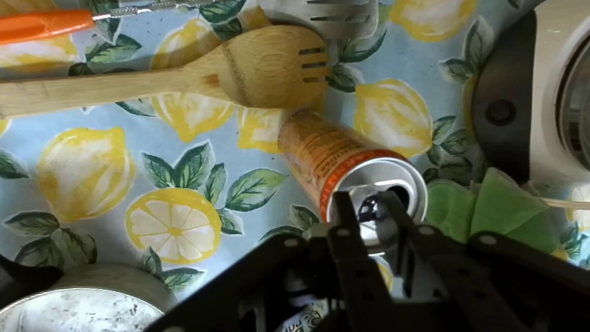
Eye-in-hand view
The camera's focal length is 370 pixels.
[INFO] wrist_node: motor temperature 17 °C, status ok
For my depth test, please say which of pixel (461, 299) and the wooden fork near (271, 68) is the farther object.
wooden fork near (271, 68)

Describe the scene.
A black gripper reaches over a light blue cloth printed with lemons and leaves, close to a can lying on its side. Kitchen utensils lie along the top, including a wooden one with slots. A round metal container sits at the lower left, and a white and dark appliance is at the right edge.

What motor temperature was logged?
17 °C

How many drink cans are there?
There is one drink can.

By what amount is pixel (514, 49) deeper than pixel (102, 93)? Use cm. Just the number.
4.3

Is the metal spatula near (322, 7) nearer than 70 centimetres to the camera or not? (Y/N)
Y

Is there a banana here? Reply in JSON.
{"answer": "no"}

Judging from the image, how far is the wooden fork near (271, 68) from the metal spatula near (322, 7)? Use cm. Just the number.
6.0

